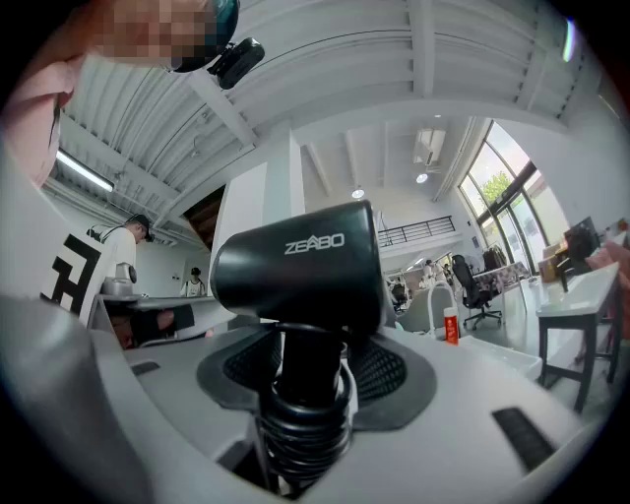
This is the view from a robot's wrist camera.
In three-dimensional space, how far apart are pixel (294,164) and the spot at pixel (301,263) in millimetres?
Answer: The segment joining pixel (294,164) and the spot at pixel (301,263) has a length of 1188 millimetres.
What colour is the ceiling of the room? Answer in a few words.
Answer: White
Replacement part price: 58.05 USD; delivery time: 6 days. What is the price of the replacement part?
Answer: The replacement part costs 58.05 USD.
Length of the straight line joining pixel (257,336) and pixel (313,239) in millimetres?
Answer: A straight line from pixel (257,336) to pixel (313,239) would be 67 millimetres long.
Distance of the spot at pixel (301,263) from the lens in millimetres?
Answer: The spot at pixel (301,263) lies at roughly 83 millimetres from the camera.
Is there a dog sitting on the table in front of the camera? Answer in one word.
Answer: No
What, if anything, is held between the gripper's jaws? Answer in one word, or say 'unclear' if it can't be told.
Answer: Unclear
